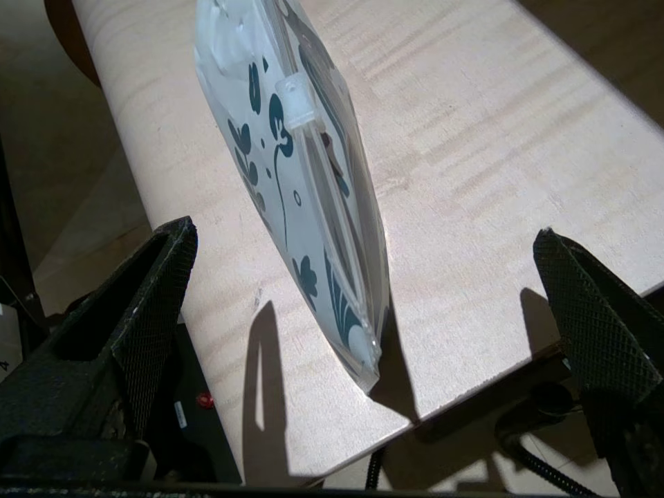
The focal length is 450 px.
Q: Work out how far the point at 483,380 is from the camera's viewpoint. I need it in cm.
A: Approx. 15.4cm.
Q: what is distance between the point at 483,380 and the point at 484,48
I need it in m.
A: Approx. 0.149m.
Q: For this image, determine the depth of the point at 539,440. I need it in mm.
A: Approx. 820mm.
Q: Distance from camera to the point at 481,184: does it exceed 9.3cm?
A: Yes.
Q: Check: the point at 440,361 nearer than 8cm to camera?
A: No.
